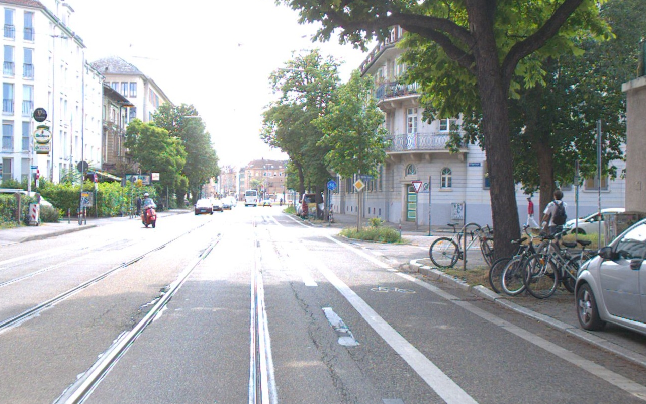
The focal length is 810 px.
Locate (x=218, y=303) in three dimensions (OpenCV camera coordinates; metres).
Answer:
(-1.55, 1.42, 11.92)

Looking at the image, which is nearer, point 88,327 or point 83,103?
point 88,327

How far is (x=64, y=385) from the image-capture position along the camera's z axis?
21.5 feet

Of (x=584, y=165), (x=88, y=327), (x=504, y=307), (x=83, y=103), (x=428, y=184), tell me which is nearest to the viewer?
(x=88, y=327)

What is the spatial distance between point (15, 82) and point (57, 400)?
195ft

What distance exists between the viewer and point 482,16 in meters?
15.6

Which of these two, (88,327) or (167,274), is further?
(167,274)

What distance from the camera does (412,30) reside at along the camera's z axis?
18.2 m

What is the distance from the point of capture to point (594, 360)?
849cm

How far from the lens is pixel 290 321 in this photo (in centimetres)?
1038

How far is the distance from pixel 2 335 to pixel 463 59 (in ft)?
35.1

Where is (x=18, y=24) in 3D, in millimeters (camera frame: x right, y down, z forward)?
(-23237, -12922, 60589)

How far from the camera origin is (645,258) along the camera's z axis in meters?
9.09

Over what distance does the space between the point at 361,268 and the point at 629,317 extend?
32.9 feet

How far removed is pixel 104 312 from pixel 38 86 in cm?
5531

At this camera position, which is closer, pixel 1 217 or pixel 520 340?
pixel 520 340

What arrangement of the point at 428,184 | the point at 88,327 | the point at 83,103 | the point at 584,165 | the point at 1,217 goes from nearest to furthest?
1. the point at 88,327
2. the point at 584,165
3. the point at 1,217
4. the point at 428,184
5. the point at 83,103

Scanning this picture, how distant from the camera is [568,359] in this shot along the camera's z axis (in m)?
8.50

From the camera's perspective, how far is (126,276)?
615 inches

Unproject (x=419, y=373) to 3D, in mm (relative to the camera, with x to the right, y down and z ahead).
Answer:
(858, 1459, 7318)

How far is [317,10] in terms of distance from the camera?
19121 millimetres

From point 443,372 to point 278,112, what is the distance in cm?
5344

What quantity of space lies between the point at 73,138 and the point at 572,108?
52.2 metres
